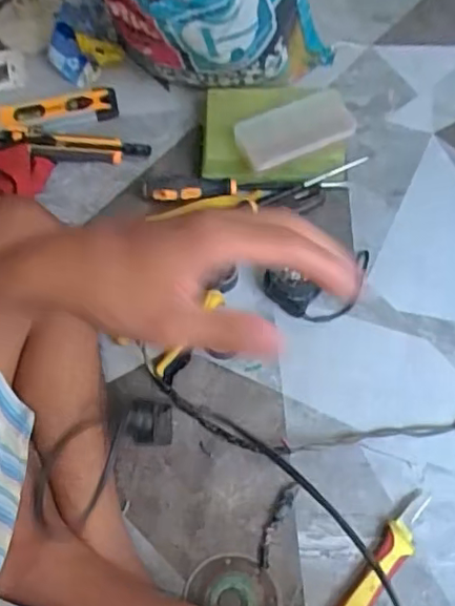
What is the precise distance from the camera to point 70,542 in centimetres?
49.6

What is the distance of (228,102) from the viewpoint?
2.622 feet

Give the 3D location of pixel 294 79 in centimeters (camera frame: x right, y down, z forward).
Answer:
(8.4, -27.5, 86.3)

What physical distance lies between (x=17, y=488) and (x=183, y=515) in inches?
6.79

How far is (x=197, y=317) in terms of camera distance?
0.30 m

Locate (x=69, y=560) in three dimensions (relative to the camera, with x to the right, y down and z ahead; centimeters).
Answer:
(-13.7, 22.4, 48.0)

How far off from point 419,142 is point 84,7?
1.538ft

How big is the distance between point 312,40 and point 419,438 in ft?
1.73

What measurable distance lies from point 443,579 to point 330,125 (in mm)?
509

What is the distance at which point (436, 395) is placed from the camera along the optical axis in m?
0.65

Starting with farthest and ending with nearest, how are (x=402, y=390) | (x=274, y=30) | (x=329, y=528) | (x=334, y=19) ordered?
(x=334, y=19), (x=274, y=30), (x=402, y=390), (x=329, y=528)

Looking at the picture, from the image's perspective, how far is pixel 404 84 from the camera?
87.5 centimetres

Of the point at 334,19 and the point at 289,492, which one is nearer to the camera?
the point at 289,492

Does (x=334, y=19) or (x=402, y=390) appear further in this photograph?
(x=334, y=19)

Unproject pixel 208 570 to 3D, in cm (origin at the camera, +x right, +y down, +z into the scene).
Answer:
(-1.9, 26.5, 55.0)

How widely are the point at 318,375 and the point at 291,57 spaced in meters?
0.41

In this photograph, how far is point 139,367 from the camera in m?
0.66

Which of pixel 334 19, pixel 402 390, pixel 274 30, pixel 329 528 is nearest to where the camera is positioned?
pixel 329 528

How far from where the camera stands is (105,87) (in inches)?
33.15

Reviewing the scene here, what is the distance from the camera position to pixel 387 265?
73.7cm

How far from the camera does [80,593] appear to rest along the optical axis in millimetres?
453

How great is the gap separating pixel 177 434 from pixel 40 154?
395mm

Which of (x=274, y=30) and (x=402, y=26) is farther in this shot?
(x=402, y=26)
